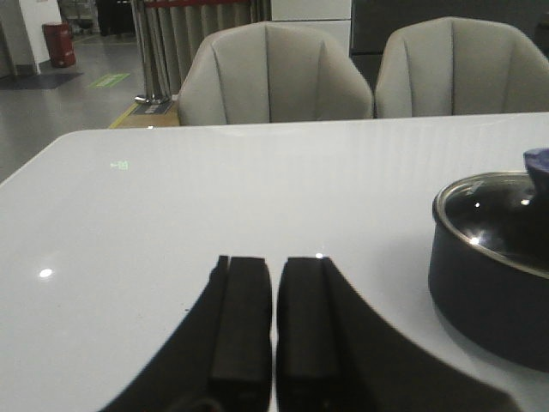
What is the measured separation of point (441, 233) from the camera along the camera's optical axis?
0.335m

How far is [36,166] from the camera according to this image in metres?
0.695

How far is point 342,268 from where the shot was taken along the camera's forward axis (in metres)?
0.427

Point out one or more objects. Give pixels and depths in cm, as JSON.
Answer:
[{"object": "pot", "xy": [494, 257], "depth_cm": 29.2}]

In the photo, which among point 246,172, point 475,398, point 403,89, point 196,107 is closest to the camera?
point 475,398

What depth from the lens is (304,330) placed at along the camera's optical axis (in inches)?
3.57

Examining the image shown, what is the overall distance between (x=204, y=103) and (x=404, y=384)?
1032mm

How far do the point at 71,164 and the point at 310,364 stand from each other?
2.324ft

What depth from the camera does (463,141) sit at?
0.756 meters

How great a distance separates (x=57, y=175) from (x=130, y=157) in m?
0.115

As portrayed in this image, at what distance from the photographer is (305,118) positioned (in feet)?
3.739

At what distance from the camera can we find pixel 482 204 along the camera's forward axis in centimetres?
41.7

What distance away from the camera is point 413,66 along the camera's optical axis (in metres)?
1.130

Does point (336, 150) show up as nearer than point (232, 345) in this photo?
No

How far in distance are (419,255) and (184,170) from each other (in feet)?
1.261

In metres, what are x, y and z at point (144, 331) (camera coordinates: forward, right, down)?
(0.359, -0.110, 0.121)

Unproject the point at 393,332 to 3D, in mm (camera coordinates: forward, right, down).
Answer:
(83, 23, 28)

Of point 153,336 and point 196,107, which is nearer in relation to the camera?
point 153,336
